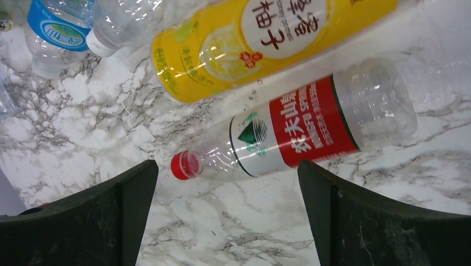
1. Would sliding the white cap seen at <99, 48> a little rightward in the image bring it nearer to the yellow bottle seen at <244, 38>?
yes
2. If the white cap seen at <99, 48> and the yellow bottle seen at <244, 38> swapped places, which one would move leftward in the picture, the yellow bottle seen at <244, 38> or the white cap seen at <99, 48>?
the yellow bottle
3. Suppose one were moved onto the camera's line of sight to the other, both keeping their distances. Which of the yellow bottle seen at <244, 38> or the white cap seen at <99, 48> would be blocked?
the white cap
